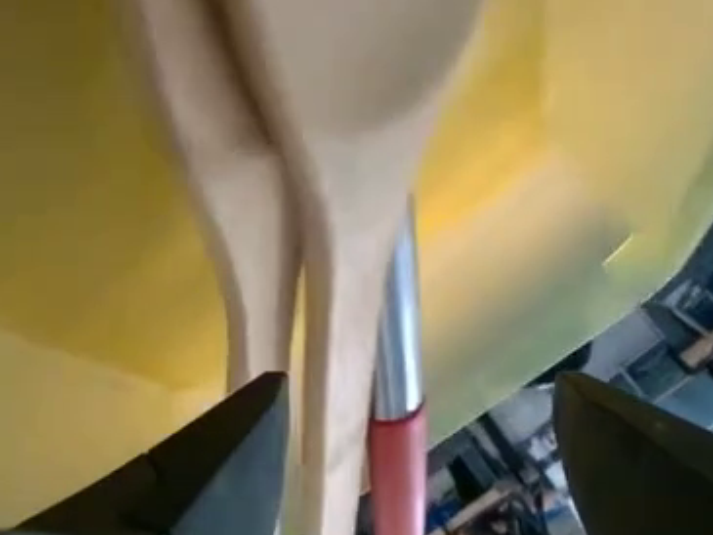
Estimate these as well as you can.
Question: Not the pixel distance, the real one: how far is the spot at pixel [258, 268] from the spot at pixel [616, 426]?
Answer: ~65 mm

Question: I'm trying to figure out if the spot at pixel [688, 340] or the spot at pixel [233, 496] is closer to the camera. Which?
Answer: the spot at pixel [233, 496]

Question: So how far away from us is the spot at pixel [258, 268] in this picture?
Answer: ~115 mm

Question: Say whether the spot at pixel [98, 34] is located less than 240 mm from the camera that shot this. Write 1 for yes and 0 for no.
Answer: 1

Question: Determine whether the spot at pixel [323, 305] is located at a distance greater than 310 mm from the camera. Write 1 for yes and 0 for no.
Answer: 0

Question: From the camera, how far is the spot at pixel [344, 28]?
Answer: ~90 mm

